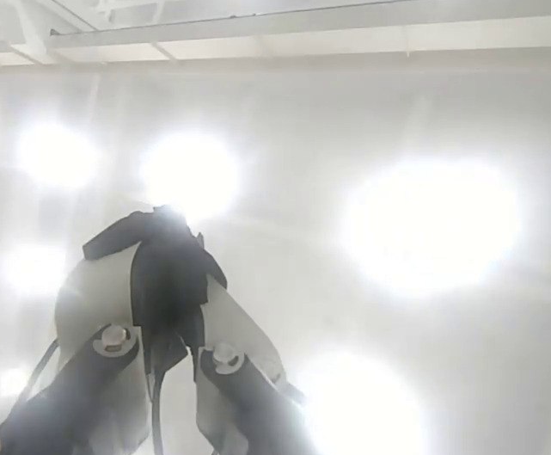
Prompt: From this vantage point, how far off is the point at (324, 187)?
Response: 429.9 cm

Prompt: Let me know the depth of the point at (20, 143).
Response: 499.4 cm

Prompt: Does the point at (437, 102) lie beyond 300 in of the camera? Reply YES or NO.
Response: NO

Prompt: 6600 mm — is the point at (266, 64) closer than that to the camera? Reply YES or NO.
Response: YES

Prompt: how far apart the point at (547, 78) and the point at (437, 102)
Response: 81.6 cm

